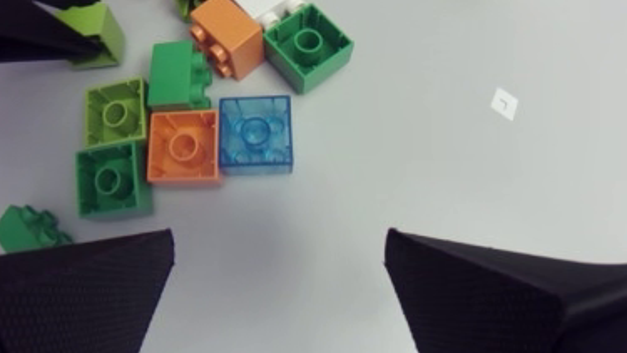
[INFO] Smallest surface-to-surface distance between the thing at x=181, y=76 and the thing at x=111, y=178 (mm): 16mm
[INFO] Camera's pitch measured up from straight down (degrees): 12°
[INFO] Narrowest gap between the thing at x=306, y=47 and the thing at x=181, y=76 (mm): 28mm
